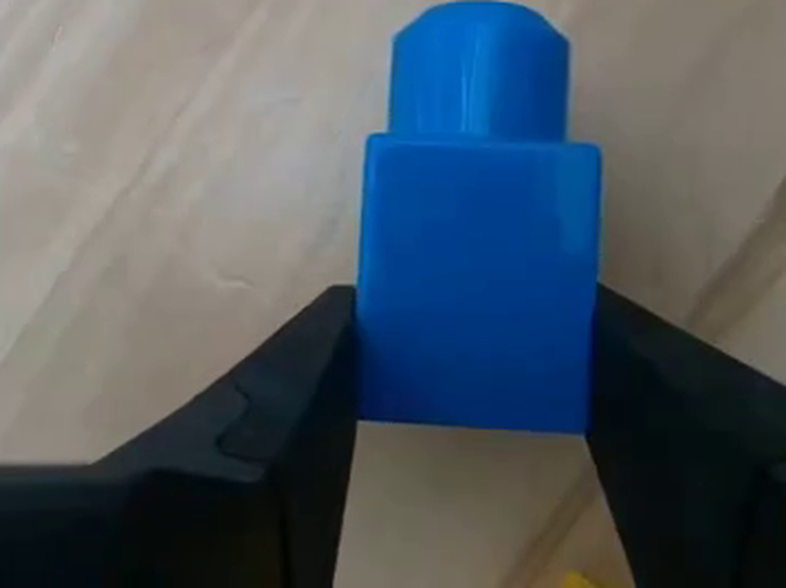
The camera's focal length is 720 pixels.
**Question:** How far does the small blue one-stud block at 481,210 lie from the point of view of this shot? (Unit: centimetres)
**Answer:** About 9.0 cm.

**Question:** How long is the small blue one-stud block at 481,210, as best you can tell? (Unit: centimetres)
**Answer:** 5.5 cm or so.

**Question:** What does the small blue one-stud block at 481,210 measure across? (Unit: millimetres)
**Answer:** About 30 mm across.

